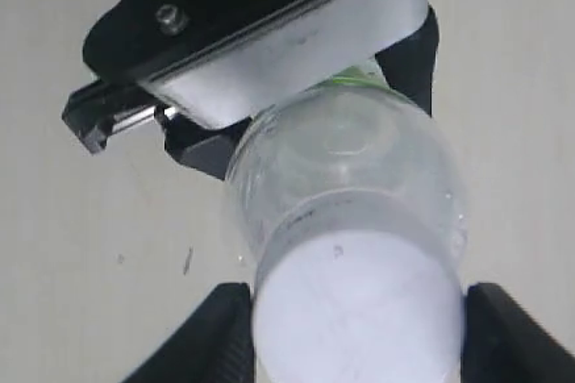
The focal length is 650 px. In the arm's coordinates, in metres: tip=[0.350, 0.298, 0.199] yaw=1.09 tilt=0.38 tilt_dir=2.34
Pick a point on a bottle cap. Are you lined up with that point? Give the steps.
Bottle cap: at (351, 350)
Going straight down, the gripper lands at: (292, 219)
Error right in the picture ≈ -0.006 m, after correcting for the viewing angle (in raw pixels, the point is right of the landing spot)
Error up in the picture ≈ 0.005 m, after correcting for the viewing angle (in raw pixels, the point is below the landing spot)
Picture right, in the arm's axes = (cos(yaw), sin(yaw)) = (cos(1.09), sin(1.09)) = (0.462, 0.887)
Picture up, in the arm's axes = (-sin(yaw), cos(yaw)) = (-0.887, 0.462)
Move = error right × picture right + error up × picture up = -0.006 × (0.462, 0.887) + 0.005 × (-0.887, 0.462) = (-0.007, -0.003) m
New position = tip + move = (0.350, 0.298) + (-0.007, -0.003) = (0.343, 0.295) m
Distance to move = √((-0.007)² + (-0.003)²) = 0.008 m
Lined up (within 0.02 m)? 0.008 < 0.02, so yes
